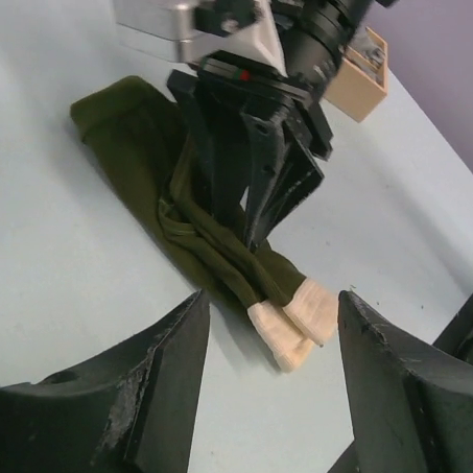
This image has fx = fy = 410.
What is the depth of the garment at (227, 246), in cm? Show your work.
Actual size ≈ 23.3 cm
Opposite edges: (97, 92), (312, 347)
Apparent size = √((312 - 97)² + (347 - 92)²) = 334 px
Distance = focal length × actual size / apparent size = 410 × 23.3 / 334 = 28.6 cm
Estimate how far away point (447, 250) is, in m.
0.50
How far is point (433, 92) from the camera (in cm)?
75.5
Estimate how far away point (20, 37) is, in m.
0.30
